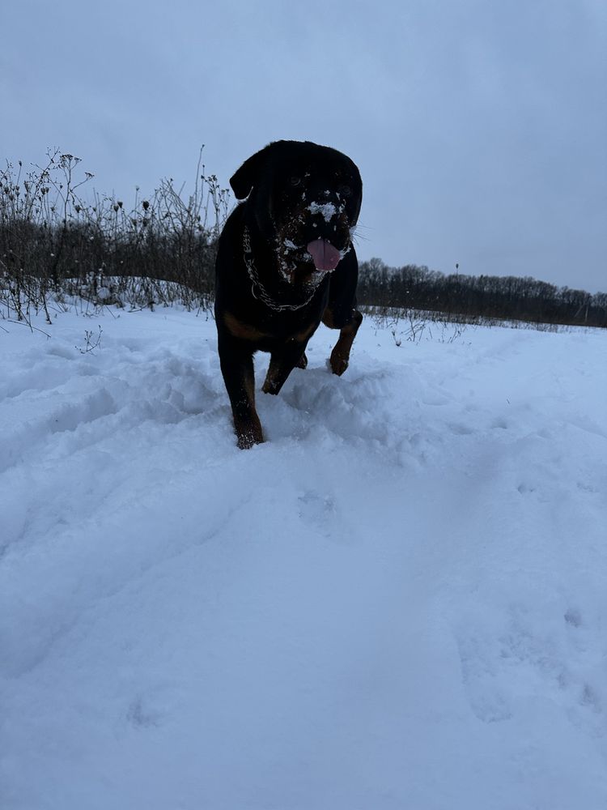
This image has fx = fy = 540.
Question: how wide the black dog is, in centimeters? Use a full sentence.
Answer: Side to side, the width of the black dog is about 33 centimetres.

